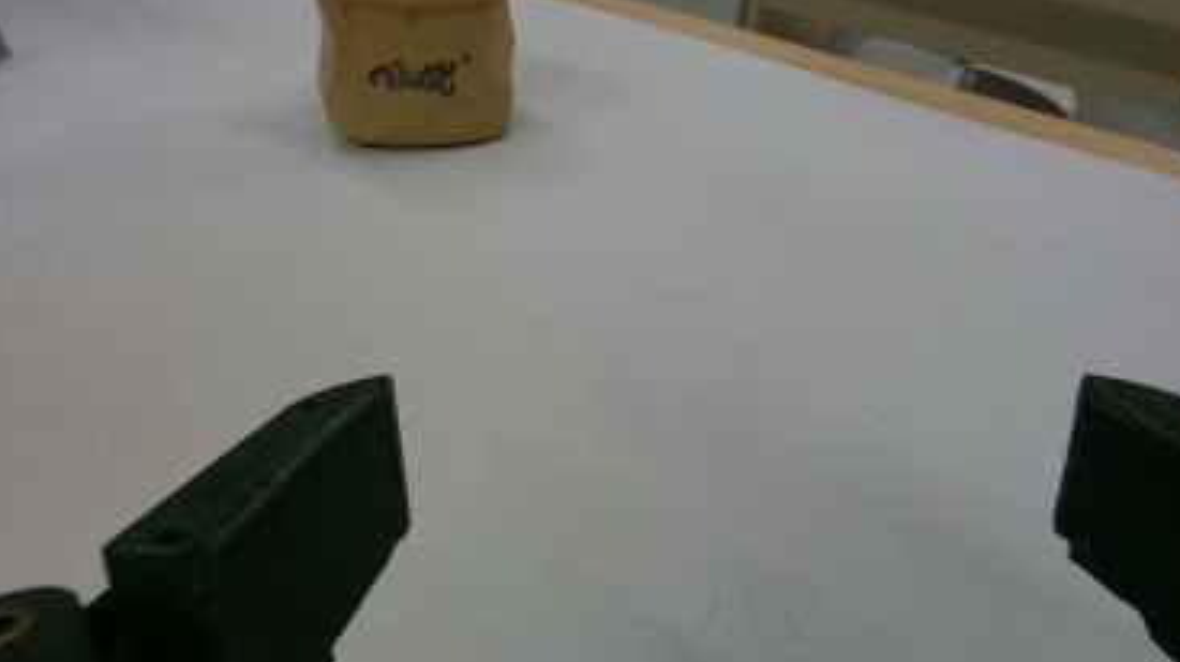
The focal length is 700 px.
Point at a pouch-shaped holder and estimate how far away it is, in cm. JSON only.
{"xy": [416, 56], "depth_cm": 26.8}
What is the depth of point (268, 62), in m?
0.350
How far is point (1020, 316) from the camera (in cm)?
24.5
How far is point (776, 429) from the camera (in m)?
0.197
